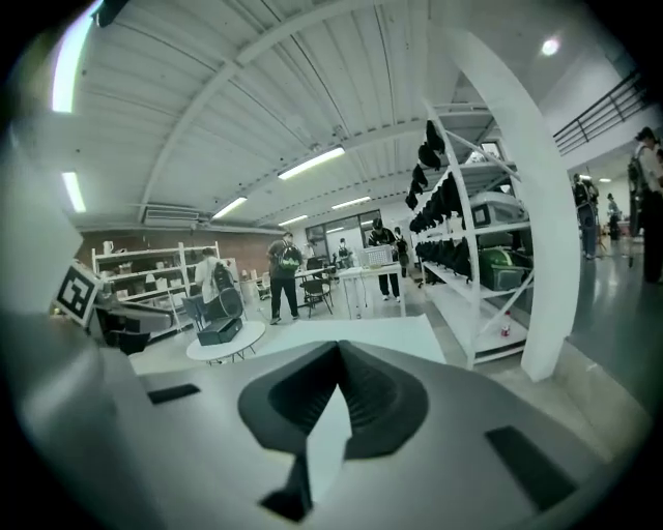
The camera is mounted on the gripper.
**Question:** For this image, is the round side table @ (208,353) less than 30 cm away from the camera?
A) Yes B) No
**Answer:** B) No

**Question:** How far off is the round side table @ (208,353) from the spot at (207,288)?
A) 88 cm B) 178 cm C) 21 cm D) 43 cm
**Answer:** B) 178 cm

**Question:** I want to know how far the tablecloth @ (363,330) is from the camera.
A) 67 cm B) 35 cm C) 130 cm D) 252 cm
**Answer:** A) 67 cm

